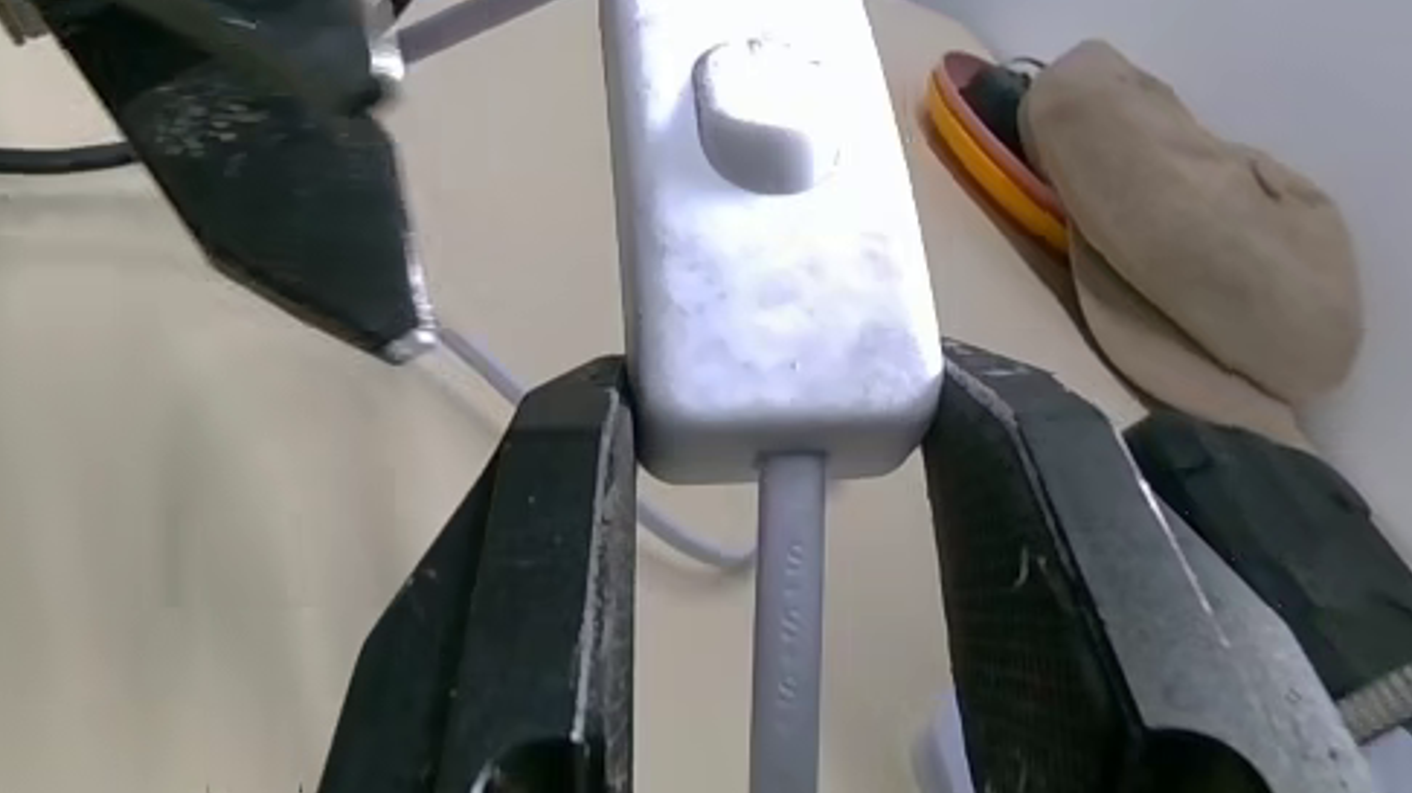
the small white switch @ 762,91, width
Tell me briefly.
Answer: In reality, the small white switch @ 762,91 is 0.012 m wide.
